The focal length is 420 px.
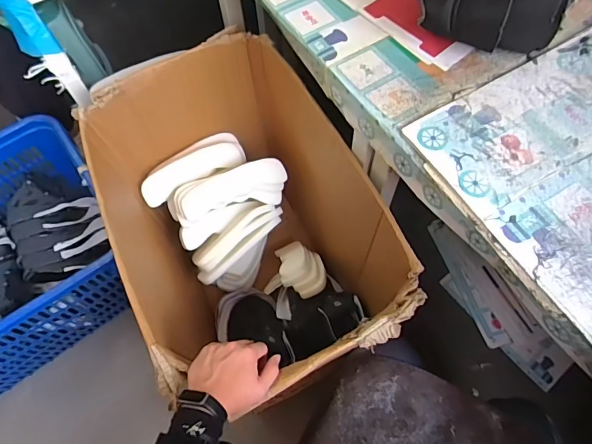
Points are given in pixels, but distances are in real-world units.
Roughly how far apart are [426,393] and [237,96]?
0.80 m

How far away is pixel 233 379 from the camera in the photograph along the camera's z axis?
1.893 ft

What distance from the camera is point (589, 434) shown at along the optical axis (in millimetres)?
1102

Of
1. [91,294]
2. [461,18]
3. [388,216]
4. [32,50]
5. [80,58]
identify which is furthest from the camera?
[80,58]

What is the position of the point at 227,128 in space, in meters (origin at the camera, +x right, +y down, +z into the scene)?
(-0.192, -0.263, 1.176)

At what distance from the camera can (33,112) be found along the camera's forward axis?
1.24 metres

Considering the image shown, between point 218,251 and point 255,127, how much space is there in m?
0.36

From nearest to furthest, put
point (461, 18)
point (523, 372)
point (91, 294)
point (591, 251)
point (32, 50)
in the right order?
point (591, 251)
point (461, 18)
point (32, 50)
point (91, 294)
point (523, 372)

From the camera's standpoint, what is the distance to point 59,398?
1.18 metres

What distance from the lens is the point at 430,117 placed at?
587 millimetres

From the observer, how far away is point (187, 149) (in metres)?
1.11

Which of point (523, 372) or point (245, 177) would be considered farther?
point (523, 372)

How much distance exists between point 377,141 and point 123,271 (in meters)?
0.45

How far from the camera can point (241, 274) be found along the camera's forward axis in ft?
3.86

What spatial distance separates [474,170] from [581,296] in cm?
19.2

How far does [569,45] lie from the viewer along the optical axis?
0.65 metres

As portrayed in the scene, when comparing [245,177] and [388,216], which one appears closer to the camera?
[388,216]

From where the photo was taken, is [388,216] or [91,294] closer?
[388,216]

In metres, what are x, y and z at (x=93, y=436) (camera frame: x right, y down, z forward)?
(-0.566, 0.598, 1.167)

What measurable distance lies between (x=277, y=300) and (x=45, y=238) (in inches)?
24.50

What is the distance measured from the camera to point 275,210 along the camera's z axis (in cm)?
112.0

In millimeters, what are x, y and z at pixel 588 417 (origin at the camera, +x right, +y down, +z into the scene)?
(767, 513, 1095)

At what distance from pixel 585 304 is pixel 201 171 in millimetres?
899
